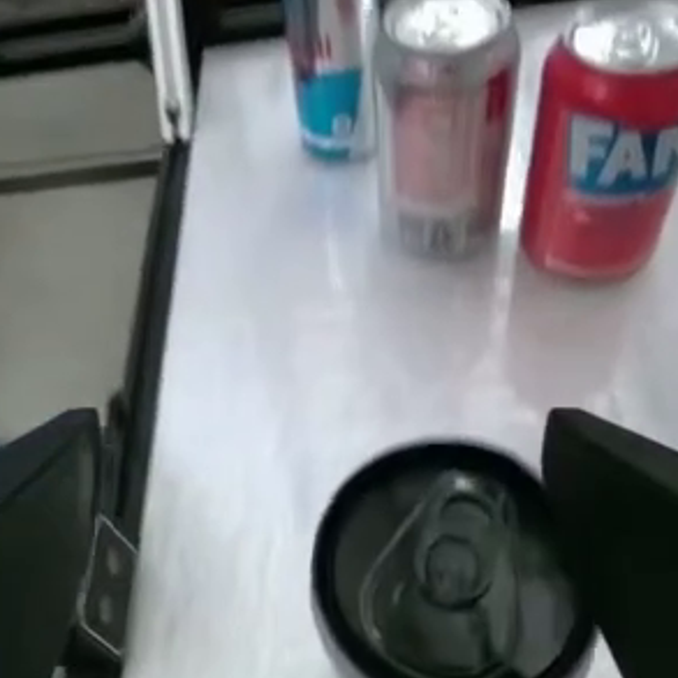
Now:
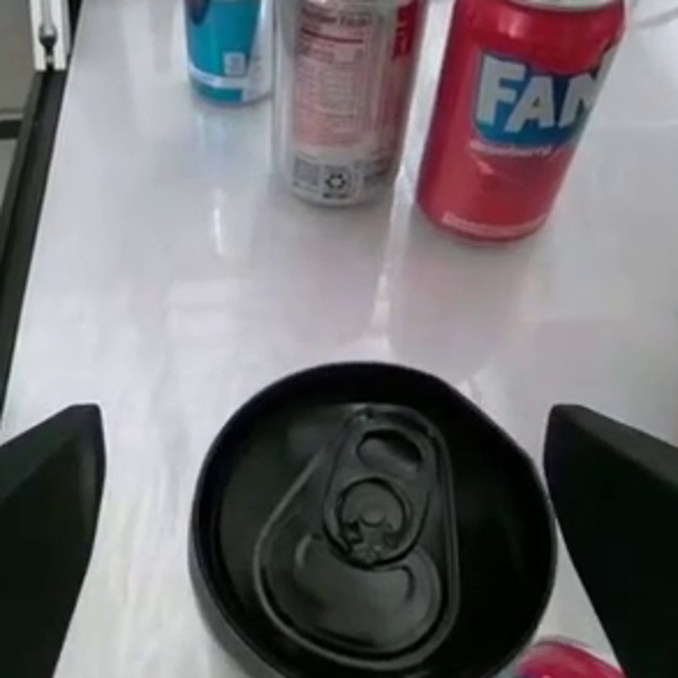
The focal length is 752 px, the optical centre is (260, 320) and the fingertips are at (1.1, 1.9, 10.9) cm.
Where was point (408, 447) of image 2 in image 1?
[482, 510]
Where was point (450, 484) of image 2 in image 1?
[515, 539]
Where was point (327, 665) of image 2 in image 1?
out of view
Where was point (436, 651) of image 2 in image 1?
[503, 675]
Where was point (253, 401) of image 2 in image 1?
[362, 469]
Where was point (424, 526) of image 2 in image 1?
[494, 575]
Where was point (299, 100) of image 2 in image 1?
[400, 164]
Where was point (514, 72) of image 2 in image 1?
[603, 132]
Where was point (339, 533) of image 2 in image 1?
[427, 580]
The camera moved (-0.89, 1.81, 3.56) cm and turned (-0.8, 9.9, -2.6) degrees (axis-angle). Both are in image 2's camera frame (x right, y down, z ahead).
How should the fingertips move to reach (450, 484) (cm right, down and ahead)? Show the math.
Same point in image 1: (515, 539)
Lens distortion: small
Corrected for the turn = (515, 539) rotated by (0.8, -9.9, 2.6) degrees = (367, 527)
Disparity in x = 367 - 450 = -83 px
Pixels from centre = 367 - 260 = 107 px
Depth = (focal length × move right - pixels from centre × move ahead) / disparity = (752 × (-0.89) - 107 × 3.56) / (-83) = (-669.28 - 380.92) / (-83) = -1050.2 / (-83) = 12.7 cm
Right of the camera = (x - centre x) × depth / focal length = (450 - 260) × 12.7 / 752 = 3.2 cm
Down from the camera = (y - centre y) × depth / focal length = (484 - 320) × 12.7 / 752 = 2.8 cm
Offset = (right, down, depth) - fingertips = (3.2, 2.8, 12.7) - (1.1, 1.9, 10.9) = (2.1, 0.9, 1.8) cm
Is that point where the fingertips would close? maybe
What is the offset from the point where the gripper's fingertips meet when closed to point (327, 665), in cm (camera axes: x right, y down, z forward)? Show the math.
Same point in image 1: out of view, so can't triangulate
Depth ≈ 10.5 cm
Right of the camera = (x - centre x) × depth / focal length = (327 - 260) × 10.5 / 752 = 0.9 cm
Down from the camera = (y - centre y) × depth / focal length = (665 - 320) × 10.5 / 752 = 4.8 cm
Offset = (right, down, depth) - fingertips = (0.9, 4.8, 10.5) - (1.1, 1.9, 10.9) = (-0.2, 2.9, -0.4) cm
Is that point where the fingertips would close? no
